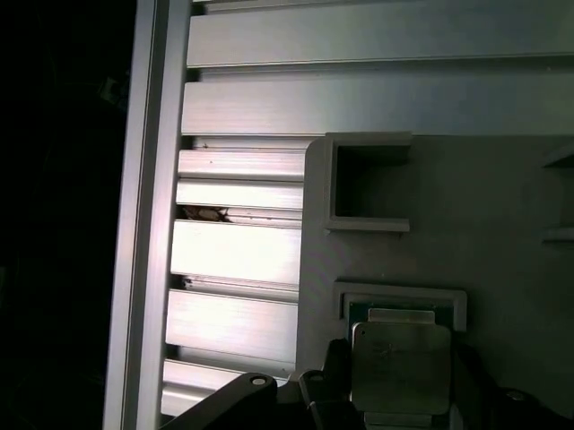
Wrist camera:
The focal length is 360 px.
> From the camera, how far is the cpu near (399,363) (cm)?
14.4 cm, roughly.
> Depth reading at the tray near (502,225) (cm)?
It's roughly 12.5 cm from the lens.
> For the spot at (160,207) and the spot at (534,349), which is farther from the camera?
I'd go with the spot at (160,207).
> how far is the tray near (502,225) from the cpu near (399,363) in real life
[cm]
6.7 cm
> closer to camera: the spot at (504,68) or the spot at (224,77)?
Closer: the spot at (504,68)
